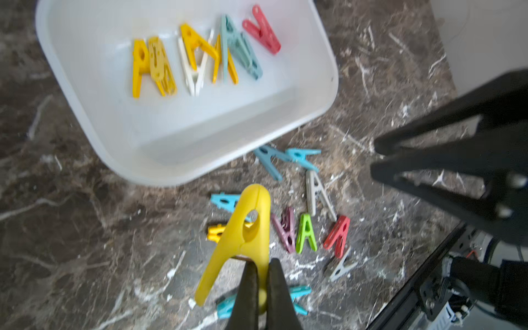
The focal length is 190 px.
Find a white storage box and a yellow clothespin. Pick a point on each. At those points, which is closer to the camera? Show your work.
White storage box: pixel (171, 128), depth ≈ 20.3 cm
Yellow clothespin: pixel (242, 237), depth ≈ 7.9 cm
Comparison: 7.9 < 20.3
Closer to the camera: yellow clothespin
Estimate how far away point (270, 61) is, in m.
0.255
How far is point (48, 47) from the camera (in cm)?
12.3
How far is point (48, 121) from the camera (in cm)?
16.9
